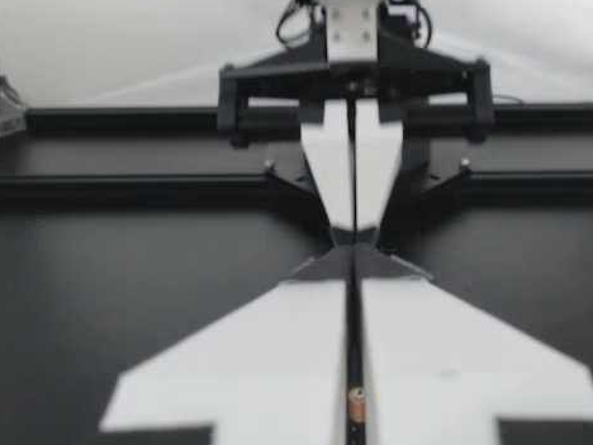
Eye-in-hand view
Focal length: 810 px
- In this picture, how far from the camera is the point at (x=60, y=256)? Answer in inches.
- approximately 27.1in
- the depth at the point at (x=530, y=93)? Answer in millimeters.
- approximately 926mm
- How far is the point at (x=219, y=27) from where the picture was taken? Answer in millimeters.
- approximately 920mm
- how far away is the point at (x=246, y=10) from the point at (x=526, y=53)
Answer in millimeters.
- approximately 320mm
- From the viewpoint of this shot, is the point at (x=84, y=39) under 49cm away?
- no
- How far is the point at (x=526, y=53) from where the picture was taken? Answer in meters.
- approximately 0.905m
